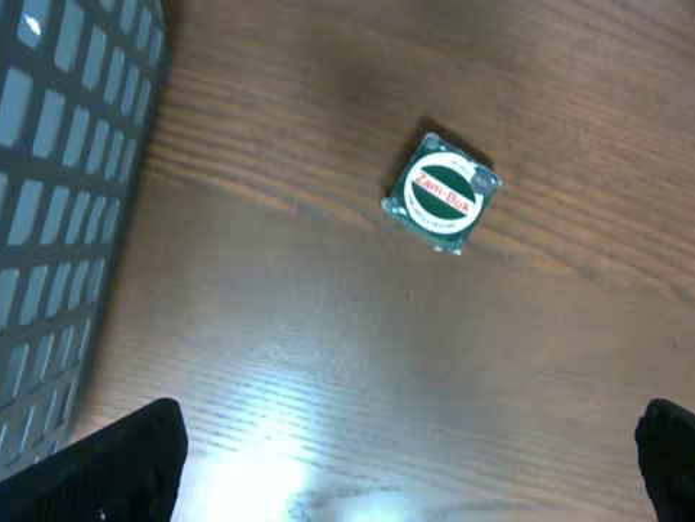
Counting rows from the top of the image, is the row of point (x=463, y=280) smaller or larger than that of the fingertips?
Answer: smaller
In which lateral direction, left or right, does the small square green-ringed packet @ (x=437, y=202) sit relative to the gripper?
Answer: right
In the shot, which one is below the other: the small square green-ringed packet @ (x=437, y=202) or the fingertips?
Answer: the fingertips
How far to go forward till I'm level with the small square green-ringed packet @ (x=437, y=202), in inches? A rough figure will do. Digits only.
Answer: 9
